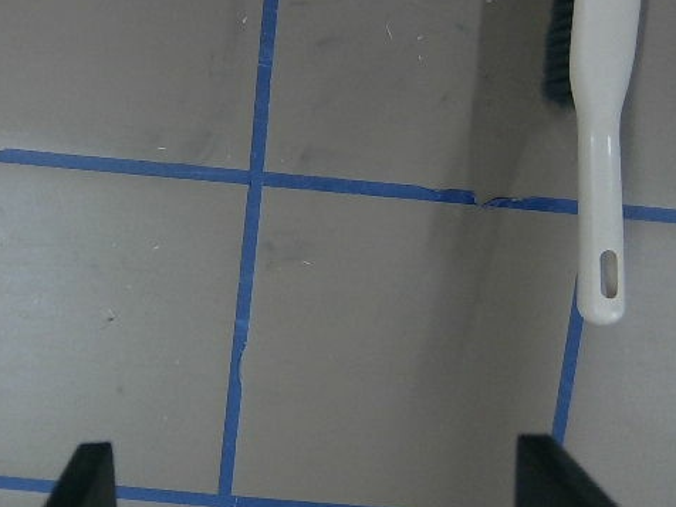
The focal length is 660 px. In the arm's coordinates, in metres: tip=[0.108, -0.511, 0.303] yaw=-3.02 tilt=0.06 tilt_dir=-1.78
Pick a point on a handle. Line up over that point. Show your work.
Handle: at (601, 279)
Where the gripper would land: (274, 277)
Error right in the image ≈ 0.183 m
Error up in the image ≈ 0.007 m
Image right, in the arm's axes = (cos(yaw), sin(yaw)) = (cos(-3.02), sin(-3.02)) = (-0.993, -0.121)
Image up, in the arm's axes = (-sin(yaw), cos(yaw)) = (0.121, -0.993)
Move = error right × image right + error up × image up = 0.183 × (-0.993, -0.121) + 0.007 × (0.121, -0.993) = (-0.181, -0.029) m
New position = tip + move = (0.108, -0.511) + (-0.181, -0.029) = (-0.073, -0.540) m
Distance to move = √((-0.181)² + (-0.029)²) = 0.183 m
Lined up already (within 0.02 m)? 0.183 ≥ 0.02, so no
